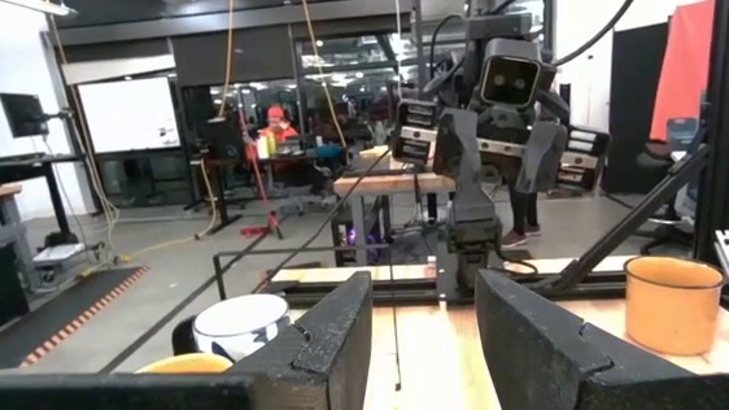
Operator: does the surface at <203, 244> sit further than 250 centimetres away from the lens
Answer yes or no.
Robot: Yes
Operator: Depth of the surface at <297, 151> from the viewer in cm? No need to be exact. Write numbers in words.
Robot: Four hundred fifty-five centimetres
Operator: Range to the surface at <440, 310> in cm? No need to be exact. Write numbers in words.
Robot: Sixty-nine centimetres
Operator: What's the range from the camera to the surface at <336, 66> in cm? No need to be exact. Write numbers in words.
Robot: Four hundred sixty-five centimetres
